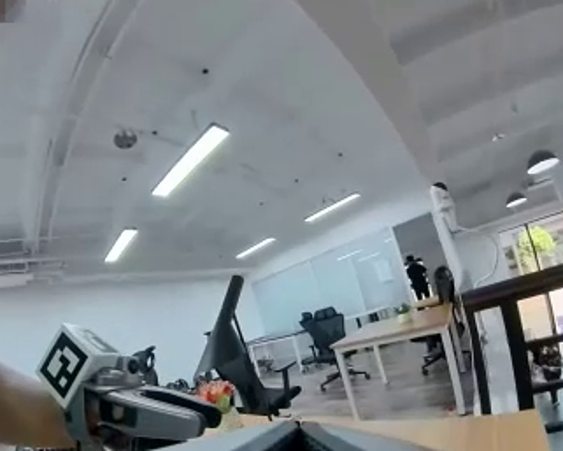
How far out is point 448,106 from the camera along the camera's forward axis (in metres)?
3.737

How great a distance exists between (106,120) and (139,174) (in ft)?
3.867

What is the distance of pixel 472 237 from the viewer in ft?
20.691

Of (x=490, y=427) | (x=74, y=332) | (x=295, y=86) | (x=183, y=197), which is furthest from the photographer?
(x=183, y=197)

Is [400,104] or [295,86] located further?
[295,86]

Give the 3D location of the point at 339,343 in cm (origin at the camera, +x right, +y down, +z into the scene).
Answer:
(51.0, 102.2, 213.4)

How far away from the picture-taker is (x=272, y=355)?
5.508 m

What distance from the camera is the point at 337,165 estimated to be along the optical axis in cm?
539.3

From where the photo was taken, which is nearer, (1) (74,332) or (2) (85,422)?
(2) (85,422)

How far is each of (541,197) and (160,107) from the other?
8063 mm

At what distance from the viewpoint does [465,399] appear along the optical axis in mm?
1519

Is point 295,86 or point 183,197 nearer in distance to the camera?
point 295,86

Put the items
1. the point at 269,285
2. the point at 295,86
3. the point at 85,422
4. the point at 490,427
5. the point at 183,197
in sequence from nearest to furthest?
the point at 85,422
the point at 490,427
the point at 295,86
the point at 183,197
the point at 269,285

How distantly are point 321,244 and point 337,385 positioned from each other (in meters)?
3.621

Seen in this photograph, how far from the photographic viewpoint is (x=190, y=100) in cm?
303.1

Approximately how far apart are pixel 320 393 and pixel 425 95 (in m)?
4.427

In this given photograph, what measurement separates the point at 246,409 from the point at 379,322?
5.620ft

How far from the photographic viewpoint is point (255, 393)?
1761mm

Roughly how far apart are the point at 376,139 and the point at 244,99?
2580 millimetres

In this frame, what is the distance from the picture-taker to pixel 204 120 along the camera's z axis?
3390 mm

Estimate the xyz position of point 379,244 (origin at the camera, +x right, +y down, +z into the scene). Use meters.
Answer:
(2.105, 0.358, 5.504)

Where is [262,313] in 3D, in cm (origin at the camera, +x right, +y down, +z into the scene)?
(-52.0, 221.5, 652.2)

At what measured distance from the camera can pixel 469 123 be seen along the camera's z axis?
13.477 ft
